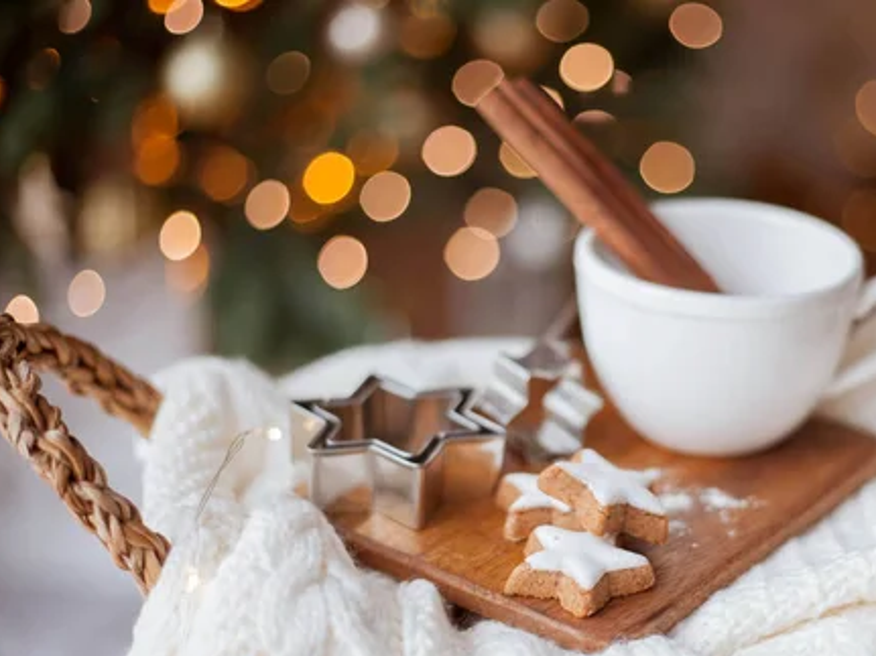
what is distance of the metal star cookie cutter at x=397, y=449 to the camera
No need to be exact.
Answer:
68 centimeters
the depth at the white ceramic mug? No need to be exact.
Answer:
70 centimeters
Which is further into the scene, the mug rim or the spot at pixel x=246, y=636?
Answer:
the mug rim
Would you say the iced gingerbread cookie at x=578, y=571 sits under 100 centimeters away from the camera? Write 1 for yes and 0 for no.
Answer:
1
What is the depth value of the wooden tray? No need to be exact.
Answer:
67 centimeters
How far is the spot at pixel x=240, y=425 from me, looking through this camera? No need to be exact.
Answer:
72 centimeters
